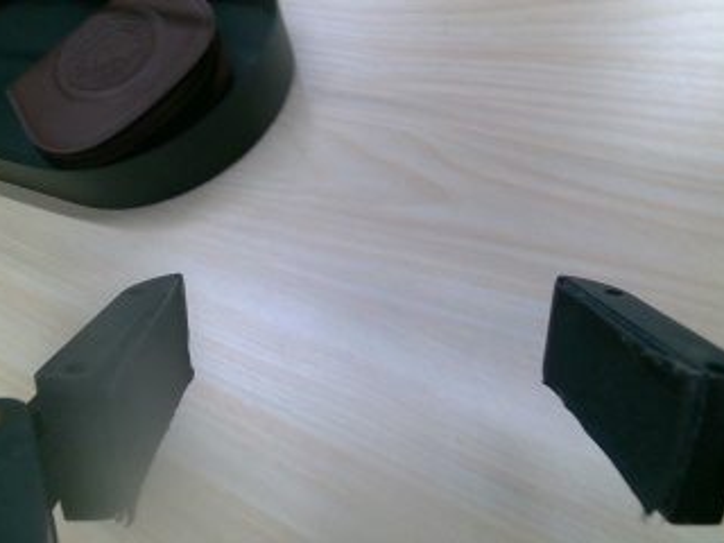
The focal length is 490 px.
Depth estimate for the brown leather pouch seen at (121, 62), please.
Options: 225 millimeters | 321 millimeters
225 millimeters
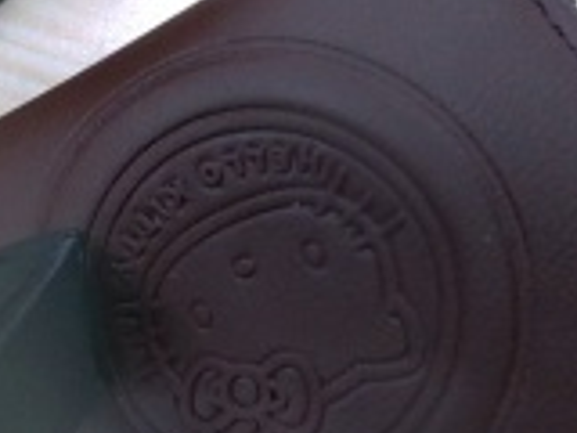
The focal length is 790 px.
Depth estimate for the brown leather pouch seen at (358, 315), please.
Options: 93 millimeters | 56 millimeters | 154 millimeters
93 millimeters
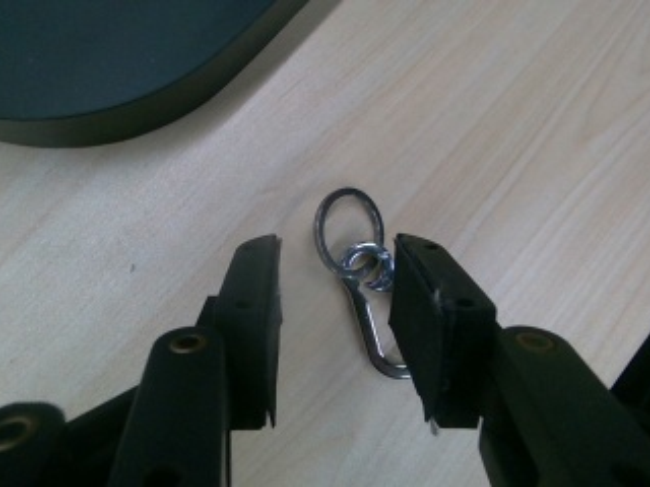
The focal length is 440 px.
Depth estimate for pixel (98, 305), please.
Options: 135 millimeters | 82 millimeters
135 millimeters
